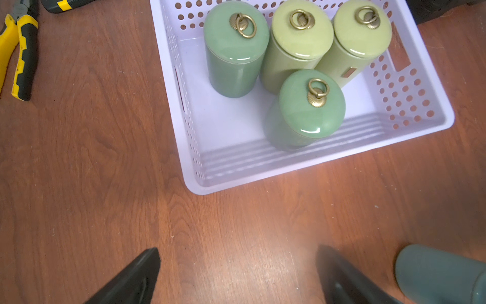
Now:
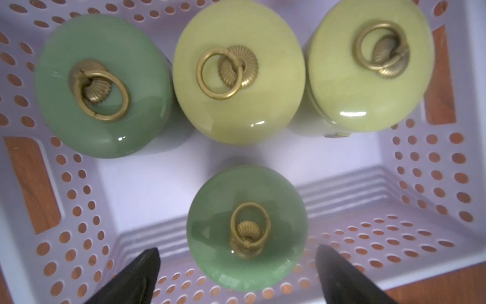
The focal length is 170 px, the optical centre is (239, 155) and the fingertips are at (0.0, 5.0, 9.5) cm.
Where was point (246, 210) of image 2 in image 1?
[314, 82]
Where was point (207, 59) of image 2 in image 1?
[294, 13]
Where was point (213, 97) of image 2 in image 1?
[296, 28]
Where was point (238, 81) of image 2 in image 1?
[308, 23]
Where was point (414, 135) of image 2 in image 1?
[391, 81]
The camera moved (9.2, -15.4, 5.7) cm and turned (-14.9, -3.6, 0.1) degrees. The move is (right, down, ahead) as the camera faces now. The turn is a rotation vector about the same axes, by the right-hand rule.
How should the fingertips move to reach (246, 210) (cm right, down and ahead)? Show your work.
In image 1: (314, 82)
Lens distortion: small
Without the rotation = (314, 82) rotated by (14.9, 3.6, -0.1) degrees = (341, 17)
Shift in y = 17 - 210 = -193 px
Pixels from centre = 17 - 155 = -138 px
Depth = (focal length * move down - pixels from centre * move ahead) / shift = (170 * (-15.4) - (-138) * 5.7) / (-193) = (-2618 - (-786.6)) / (-193) = -1831.4 / (-193) = 9.5 cm
Right of the camera: about 0.4 cm
Down from the camera: about 2.9 cm
From the fingertips = (right, down, depth) - fingertips = (0.4, 2.9, 9.5) - (0.0, 5.0, 9.5) = (0.4, -2.1, 0.0) cm
Between the fingers? no
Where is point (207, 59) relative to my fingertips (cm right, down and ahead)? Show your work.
In image 1: (294, 13)
Lens distortion: small, but non-square pixels can throw off triangulation
Estimated depth: about 9.3 cm
Right of the camera: about -1.7 cm
Down from the camera: about -4.9 cm
From the fingertips = (right, down, depth) - fingertips = (-1.7, -4.9, 9.3) - (0.0, 5.0, 9.5) = (-1.7, -9.9, -0.2) cm
Between the fingers? no
